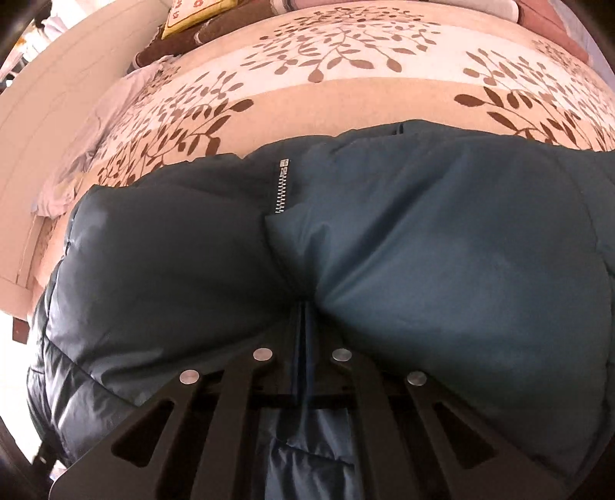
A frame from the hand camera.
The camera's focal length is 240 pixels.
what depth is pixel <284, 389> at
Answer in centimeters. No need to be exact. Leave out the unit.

7

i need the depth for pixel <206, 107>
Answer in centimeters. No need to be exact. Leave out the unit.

26

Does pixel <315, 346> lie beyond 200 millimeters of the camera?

No.

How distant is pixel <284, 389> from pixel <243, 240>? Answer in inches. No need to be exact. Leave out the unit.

3

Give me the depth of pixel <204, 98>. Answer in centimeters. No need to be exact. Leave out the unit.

28

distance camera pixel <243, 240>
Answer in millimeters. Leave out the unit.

111

